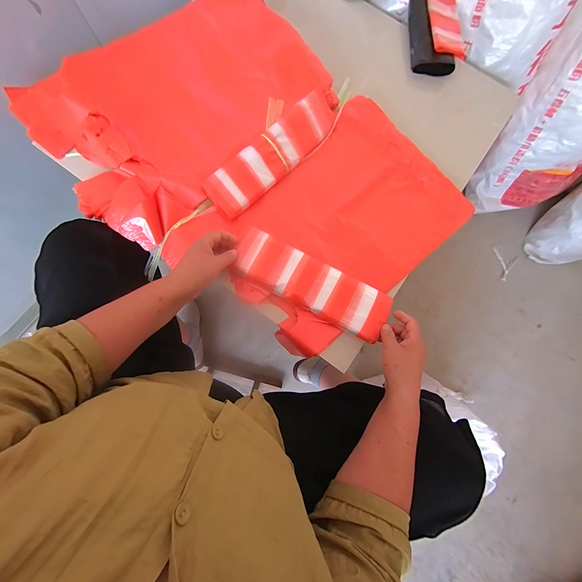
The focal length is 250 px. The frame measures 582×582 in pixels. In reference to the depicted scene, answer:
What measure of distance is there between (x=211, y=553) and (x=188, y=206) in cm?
49.3

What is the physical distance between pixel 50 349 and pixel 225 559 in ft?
0.92

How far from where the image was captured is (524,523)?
0.78 metres

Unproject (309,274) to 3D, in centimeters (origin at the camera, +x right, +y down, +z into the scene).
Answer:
(3.4, -3.1, 46.2)

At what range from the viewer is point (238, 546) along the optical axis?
0.21m

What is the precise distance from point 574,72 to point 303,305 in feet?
2.82

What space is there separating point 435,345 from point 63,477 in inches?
39.27

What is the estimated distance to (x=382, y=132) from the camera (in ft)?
1.75

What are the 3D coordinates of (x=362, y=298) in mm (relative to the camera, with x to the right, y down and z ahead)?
(132, 13, 471)

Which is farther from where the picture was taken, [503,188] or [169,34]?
[503,188]

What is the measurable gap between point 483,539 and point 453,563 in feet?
0.39

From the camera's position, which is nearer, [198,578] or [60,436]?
[198,578]

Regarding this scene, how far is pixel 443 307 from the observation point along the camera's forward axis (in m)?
0.93

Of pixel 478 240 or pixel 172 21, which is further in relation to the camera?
pixel 478 240

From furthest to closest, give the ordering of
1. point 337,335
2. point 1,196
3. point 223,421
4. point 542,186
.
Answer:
point 542,186 → point 1,196 → point 337,335 → point 223,421

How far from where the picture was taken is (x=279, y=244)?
0.47 metres

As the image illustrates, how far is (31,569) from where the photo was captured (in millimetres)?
151

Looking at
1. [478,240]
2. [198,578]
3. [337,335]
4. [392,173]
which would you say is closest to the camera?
[198,578]

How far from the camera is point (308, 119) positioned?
19.88 inches

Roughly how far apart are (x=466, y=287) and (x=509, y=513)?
722 millimetres

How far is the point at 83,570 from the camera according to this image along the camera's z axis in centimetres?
16.4

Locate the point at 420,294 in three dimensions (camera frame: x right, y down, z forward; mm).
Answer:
(484, 11, 949)

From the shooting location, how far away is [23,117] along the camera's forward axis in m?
0.49
